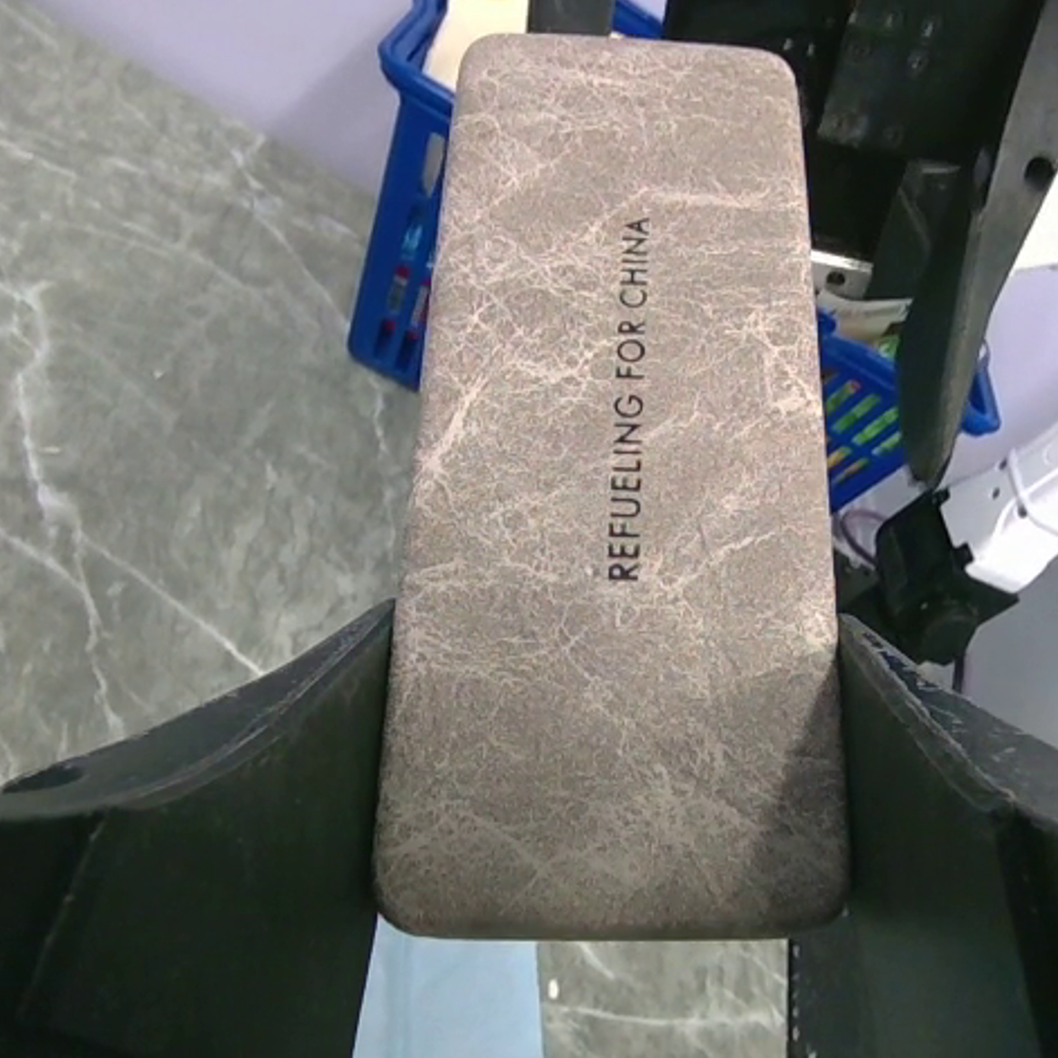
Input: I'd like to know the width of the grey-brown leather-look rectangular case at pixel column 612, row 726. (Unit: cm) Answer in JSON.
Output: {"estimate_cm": 6.3}
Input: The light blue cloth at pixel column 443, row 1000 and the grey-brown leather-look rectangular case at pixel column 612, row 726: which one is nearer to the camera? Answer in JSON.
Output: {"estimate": "grey-brown leather-look rectangular case"}
